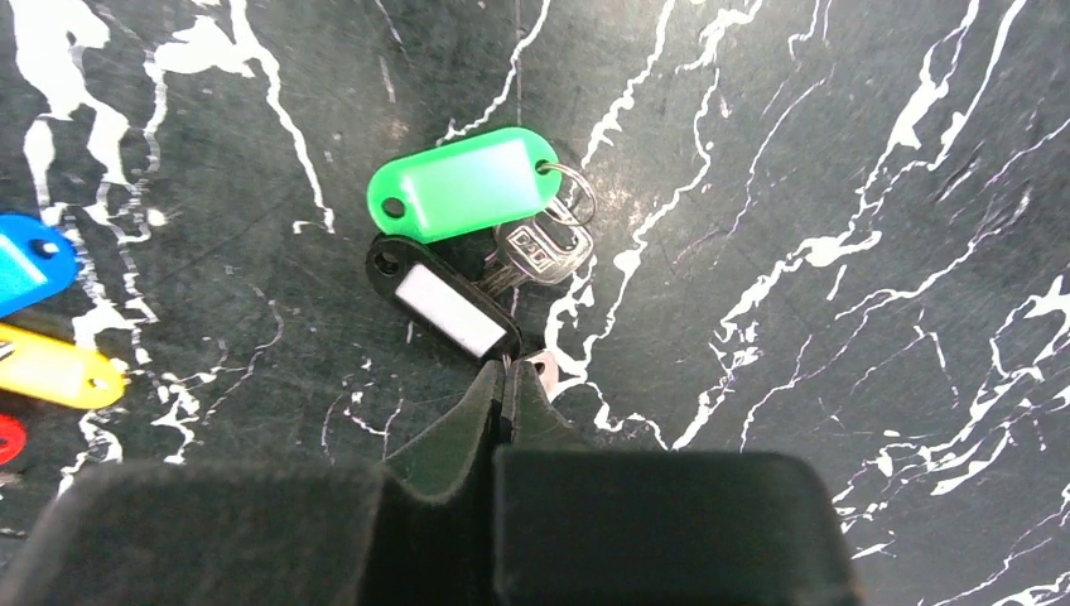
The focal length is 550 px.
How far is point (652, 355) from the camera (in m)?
0.170
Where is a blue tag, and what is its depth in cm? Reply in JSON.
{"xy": [38, 265], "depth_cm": 13.9}
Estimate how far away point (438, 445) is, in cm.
8.6
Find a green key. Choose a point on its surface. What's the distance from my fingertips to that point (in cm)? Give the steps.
Where the fingertips would meet: pixel (506, 373), depth ~ 14.9 cm
Green key: pixel (466, 186), depth ~ 13.3 cm
Forward = object depth - fingertip depth = 13.3 - 14.9 = -1.6 cm
Right of the fingertips ~ -0.9 cm
Down from the fingertips ~ -4.7 cm
Straight-line distance = sqrt(forward**2 + right**2 + down**2) = sqrt((-1.6)**2 + (-0.9)**2 + (-4.7)**2) = 5.0 cm
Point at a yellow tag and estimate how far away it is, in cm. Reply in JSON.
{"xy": [53, 371], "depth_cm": 15.6}
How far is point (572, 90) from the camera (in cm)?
12.7
